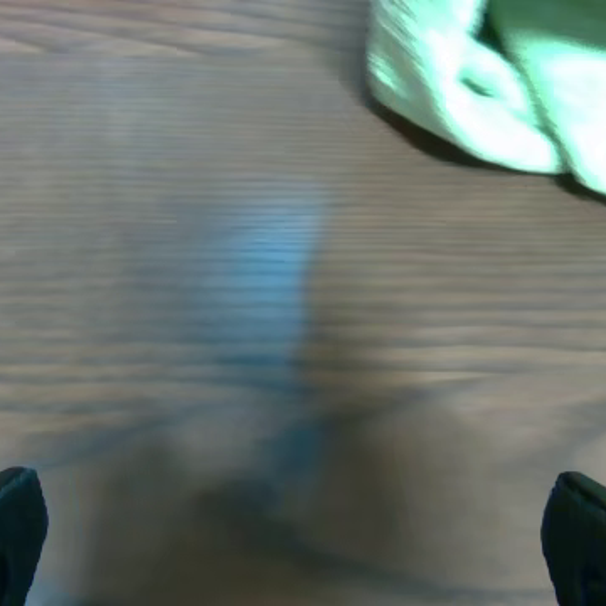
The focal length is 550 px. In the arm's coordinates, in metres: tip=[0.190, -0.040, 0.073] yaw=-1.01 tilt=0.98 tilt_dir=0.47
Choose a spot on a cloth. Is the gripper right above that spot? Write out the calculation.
Cloth: pixel (590, 101)
Spot straight below the gripper: (246, 549)
Offset right in the picture: about 0.152 m
Offset up in the picture: about 0.195 m
Picture right, in the arm's axes = (cos(yaw), sin(yaw)) = (cos(-1.01), sin(-1.01)) = (0.532, -0.847)
Picture up, in the arm's axes = (-sin(yaw), cos(yaw)) = (0.847, 0.532)
Move = offset right * picture right + offset up * picture up = 0.152 * (0.532, -0.847) + 0.195 * (0.847, 0.532) = (0.246, -0.025) m
New position = tip + move = (0.190, -0.040) + (0.246, -0.025) = (0.436, -0.065) m
Distance to move = sqrt(0.246^2 + (-0.025)^2) = 0.247 m
Lined up (within 0.02 m)? 0.247 >= 0.02, so no
